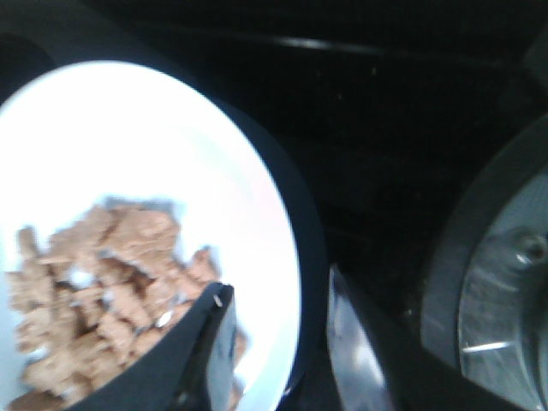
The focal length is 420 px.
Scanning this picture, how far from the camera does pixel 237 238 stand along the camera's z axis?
17.7cm

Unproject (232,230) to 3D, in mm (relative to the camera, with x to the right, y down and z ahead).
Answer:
(-16, 15, 178)

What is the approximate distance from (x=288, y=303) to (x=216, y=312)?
67 mm

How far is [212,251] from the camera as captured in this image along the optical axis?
0.182 meters

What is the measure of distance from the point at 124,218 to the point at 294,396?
10.6cm

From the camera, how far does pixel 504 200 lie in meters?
0.142

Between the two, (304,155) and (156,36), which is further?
(156,36)

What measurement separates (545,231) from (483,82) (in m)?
0.057

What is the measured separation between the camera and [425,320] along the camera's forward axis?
151 mm

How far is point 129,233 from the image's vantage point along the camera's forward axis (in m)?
0.189

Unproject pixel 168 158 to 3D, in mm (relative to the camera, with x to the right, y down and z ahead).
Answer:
(-46, -16, 188)

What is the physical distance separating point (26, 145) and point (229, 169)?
11.2cm

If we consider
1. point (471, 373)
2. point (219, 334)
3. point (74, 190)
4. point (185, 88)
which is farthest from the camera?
point (74, 190)

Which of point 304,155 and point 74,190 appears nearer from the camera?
point 304,155

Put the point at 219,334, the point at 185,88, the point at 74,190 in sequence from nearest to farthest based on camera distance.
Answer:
the point at 219,334 < the point at 185,88 < the point at 74,190

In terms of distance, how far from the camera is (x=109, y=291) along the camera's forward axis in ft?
0.636

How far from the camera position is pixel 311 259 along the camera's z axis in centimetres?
17.1

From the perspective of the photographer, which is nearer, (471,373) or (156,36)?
(471,373)

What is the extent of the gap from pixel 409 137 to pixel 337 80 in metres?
0.037

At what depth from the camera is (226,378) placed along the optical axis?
10.1 cm

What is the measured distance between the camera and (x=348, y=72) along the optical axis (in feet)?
0.559

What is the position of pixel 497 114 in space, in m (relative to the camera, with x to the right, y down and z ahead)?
(0.081, -0.029, 0.152)

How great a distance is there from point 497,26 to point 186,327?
148 mm
